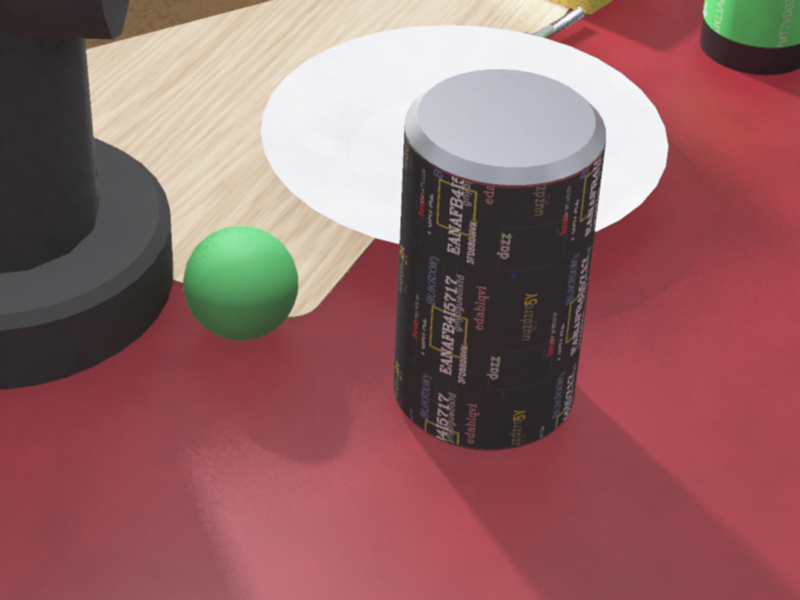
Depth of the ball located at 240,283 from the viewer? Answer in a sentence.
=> Its depth is about 66.5 cm.
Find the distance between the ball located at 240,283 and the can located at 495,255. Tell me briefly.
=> Around 11.4 cm, point to point.
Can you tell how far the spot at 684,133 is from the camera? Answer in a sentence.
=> It's about 81.6 cm away.
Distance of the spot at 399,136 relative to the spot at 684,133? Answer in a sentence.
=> I get 12.7 cm.
